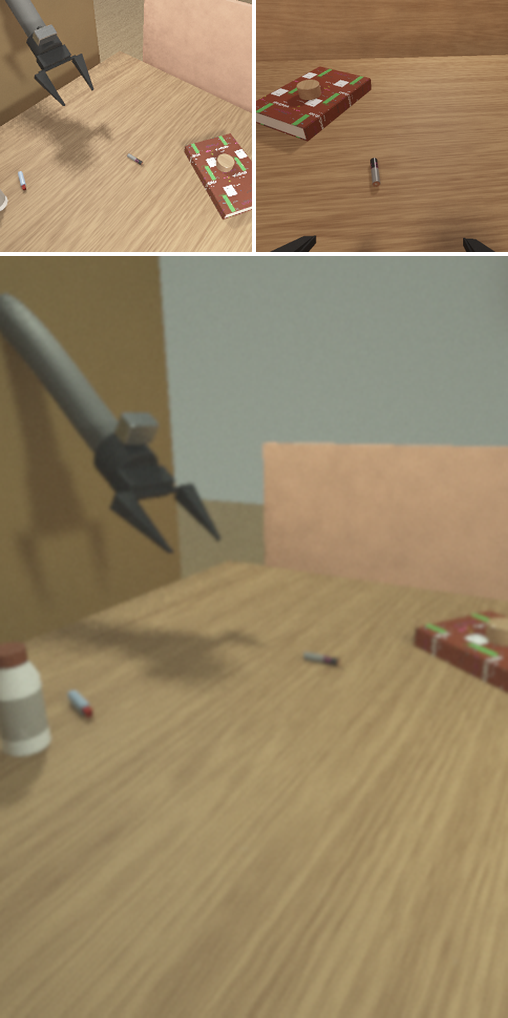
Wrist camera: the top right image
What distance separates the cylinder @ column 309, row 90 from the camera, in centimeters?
About 45.0 centimeters.
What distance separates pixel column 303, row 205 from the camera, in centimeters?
About 31.0 centimeters.
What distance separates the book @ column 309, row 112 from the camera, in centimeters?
About 42.9 centimeters.
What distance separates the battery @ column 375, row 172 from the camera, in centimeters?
About 33.3 centimeters.
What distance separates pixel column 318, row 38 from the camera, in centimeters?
About 74.3 centimeters.
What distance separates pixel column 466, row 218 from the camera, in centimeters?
About 28.0 centimeters.
